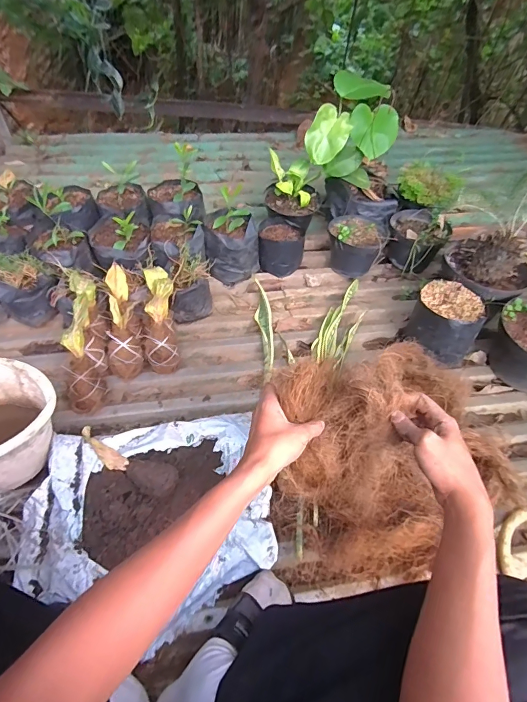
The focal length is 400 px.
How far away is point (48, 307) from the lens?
0.98 metres

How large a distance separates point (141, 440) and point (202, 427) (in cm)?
12.0

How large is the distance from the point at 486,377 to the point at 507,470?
14.03 inches

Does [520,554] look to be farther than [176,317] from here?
No

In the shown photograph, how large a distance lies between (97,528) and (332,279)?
0.87 m

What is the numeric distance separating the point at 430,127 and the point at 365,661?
6.774ft

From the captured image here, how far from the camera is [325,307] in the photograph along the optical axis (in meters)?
1.09

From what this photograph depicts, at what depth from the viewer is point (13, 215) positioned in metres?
1.06

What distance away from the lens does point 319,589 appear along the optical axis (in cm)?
66.6

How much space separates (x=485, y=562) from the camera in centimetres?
36.2

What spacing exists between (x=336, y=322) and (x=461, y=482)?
641 millimetres

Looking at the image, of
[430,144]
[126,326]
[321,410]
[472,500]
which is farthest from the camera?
[430,144]

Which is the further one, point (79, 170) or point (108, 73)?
point (79, 170)

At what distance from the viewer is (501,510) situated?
0.74 meters

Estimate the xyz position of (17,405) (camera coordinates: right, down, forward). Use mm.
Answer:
(-488, 107, 785)

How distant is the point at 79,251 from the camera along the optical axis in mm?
1002

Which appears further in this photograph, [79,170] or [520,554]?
[79,170]

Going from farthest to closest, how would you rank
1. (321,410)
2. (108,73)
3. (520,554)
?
(108,73) > (520,554) > (321,410)

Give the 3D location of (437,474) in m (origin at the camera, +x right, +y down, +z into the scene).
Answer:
(0.181, 0.129, 0.412)

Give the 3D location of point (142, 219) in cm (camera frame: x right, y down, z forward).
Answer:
(-33.2, -36.0, 108.4)

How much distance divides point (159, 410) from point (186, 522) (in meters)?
0.51

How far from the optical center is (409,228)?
1.16 meters

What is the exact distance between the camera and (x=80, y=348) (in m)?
0.83
